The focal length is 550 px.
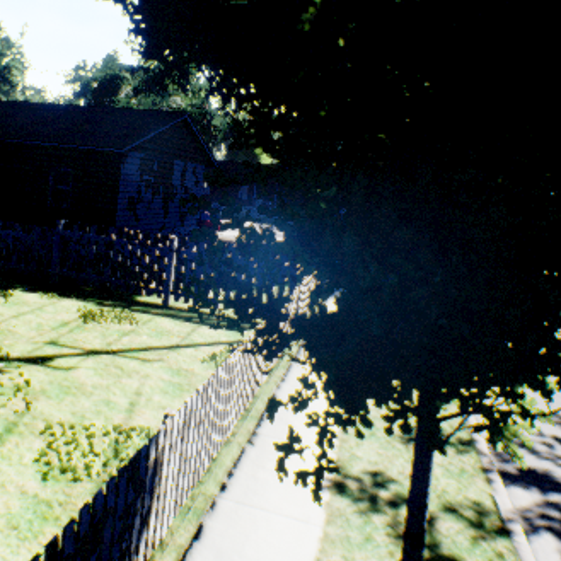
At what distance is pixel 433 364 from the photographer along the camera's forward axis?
4.01m

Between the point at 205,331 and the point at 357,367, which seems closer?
the point at 357,367

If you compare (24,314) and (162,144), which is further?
(162,144)

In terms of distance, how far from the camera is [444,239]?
140 inches

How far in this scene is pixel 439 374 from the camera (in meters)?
4.00

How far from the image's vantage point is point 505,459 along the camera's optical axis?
361 inches

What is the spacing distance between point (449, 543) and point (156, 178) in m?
19.7

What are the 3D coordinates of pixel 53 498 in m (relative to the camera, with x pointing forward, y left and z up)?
(6.07, 2.50, -2.35)

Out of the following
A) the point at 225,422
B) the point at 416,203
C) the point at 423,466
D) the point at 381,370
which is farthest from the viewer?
the point at 225,422

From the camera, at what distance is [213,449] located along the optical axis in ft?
24.2

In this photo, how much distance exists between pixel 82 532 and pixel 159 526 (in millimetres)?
1820

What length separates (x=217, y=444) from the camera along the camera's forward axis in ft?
24.9

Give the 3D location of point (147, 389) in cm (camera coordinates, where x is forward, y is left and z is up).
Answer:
(939, 229, -181)

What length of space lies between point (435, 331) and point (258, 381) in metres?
6.51

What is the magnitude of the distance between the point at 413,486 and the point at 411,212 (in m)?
2.28

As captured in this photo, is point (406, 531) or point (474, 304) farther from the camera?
point (406, 531)

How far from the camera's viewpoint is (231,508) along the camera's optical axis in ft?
20.9

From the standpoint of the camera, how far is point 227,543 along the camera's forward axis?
5805 millimetres

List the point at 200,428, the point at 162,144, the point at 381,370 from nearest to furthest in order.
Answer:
the point at 381,370, the point at 200,428, the point at 162,144

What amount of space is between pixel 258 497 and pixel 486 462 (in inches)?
144

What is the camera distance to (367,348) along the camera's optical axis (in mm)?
3927

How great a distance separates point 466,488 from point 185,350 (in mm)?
5968

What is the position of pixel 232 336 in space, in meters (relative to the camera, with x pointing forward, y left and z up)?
(13.33, 1.20, -1.27)
